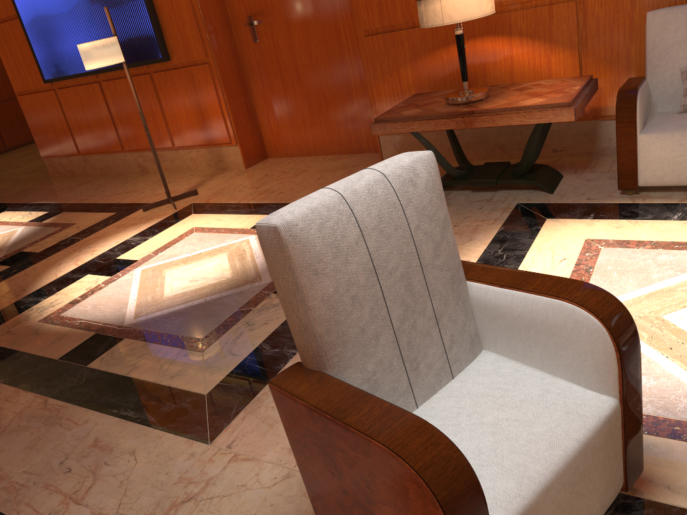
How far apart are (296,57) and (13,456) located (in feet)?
13.2

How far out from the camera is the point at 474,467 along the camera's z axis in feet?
4.32

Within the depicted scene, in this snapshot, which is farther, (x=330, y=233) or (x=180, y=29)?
(x=180, y=29)

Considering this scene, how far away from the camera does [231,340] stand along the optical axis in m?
2.82

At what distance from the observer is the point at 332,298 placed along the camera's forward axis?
139 centimetres

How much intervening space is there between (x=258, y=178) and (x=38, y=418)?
3.19m

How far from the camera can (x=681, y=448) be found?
1717 millimetres

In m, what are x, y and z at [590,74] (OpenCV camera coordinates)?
(1.62, -1.04, 3.90)

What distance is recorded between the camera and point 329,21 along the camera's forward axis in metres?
5.07

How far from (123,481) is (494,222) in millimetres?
2339

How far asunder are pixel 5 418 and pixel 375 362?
1.99 meters

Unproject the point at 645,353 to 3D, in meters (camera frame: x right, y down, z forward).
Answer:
(1.08, 0.43, 2.13)

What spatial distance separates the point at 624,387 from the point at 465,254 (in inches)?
67.7

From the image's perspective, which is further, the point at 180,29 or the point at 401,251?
the point at 180,29

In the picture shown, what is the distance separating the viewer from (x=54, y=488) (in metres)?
2.11

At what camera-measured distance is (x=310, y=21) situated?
516 cm

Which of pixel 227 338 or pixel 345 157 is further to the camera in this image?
pixel 345 157

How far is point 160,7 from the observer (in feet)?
17.9

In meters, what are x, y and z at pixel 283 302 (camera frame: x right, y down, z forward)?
(-0.14, 0.16, 1.42)

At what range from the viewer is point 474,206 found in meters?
3.74

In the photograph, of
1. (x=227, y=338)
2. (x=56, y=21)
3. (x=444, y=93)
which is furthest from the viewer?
(x=56, y=21)

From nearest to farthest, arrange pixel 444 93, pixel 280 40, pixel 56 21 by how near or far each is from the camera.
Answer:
pixel 444 93 < pixel 280 40 < pixel 56 21

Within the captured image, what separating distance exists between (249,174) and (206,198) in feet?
2.00
